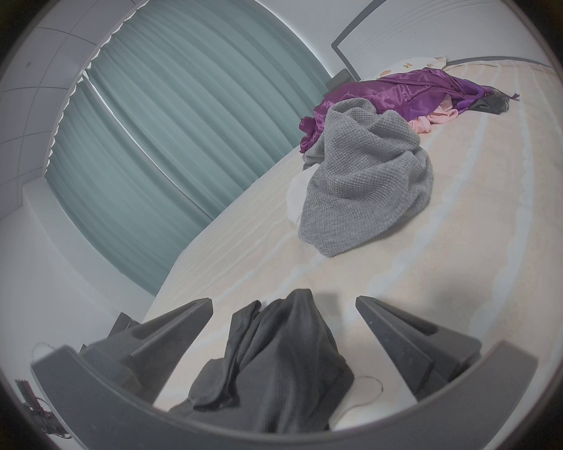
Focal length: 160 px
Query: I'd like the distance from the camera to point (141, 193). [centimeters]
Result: 119.9 cm
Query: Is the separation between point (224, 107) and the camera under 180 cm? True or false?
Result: True
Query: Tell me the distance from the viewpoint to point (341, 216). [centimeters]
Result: 15.7 cm
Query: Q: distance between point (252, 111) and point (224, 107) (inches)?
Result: 9.0 in
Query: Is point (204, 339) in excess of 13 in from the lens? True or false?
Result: False
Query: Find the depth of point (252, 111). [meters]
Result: 1.087 m
